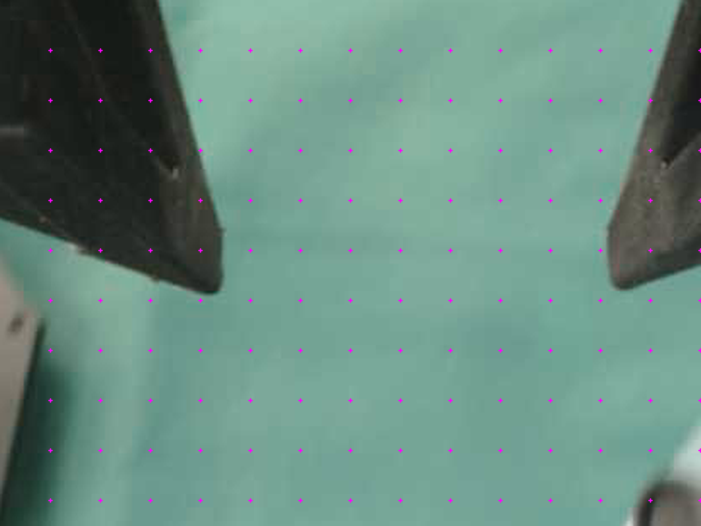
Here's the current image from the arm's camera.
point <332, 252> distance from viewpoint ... 40cm
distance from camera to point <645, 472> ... 36cm
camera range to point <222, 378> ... 38cm
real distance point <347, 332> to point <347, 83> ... 10cm
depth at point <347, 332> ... 38cm
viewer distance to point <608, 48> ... 43cm
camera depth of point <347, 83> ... 43cm
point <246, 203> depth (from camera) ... 41cm
